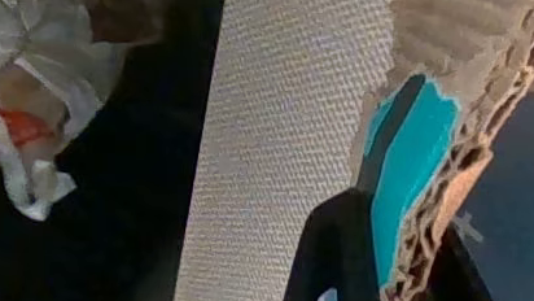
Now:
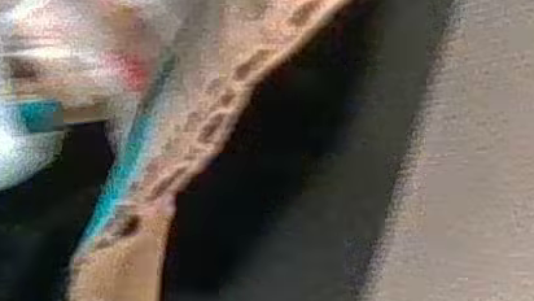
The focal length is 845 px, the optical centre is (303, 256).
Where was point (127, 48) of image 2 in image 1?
[17, 102]
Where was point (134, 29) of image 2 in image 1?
[24, 84]
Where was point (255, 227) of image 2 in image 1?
[137, 267]
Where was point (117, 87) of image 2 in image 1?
out of view
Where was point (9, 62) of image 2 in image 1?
out of view
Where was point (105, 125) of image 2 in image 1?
out of view
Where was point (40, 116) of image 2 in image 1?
out of view
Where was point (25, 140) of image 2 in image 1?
out of view
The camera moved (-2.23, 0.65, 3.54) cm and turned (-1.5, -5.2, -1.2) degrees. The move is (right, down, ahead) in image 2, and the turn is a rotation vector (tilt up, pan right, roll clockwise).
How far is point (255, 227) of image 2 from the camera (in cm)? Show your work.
Match in image 1: (137, 267)
Lens distortion: small
Without the rotation = (137, 267) rotated by (1.5, 5.2, 1.2) degrees = (215, 242)
Shift in x = 215 − 255 = -40 px
Pixels from centre = 215 − 303 = -88 px
Depth = (focal length × move right − pixels from centre × move ahead) / shift = (845 × (-2.23) − (-88) × 3.54) / (-40) = (-1884.35 − (-311.52)) / (-40) = -1572.83 / (-40) = 39.3 cm
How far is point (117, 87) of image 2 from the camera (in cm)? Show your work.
Match in image 1: out of view, so can't triangulate
Depth by eye ≈ 33.9 cm
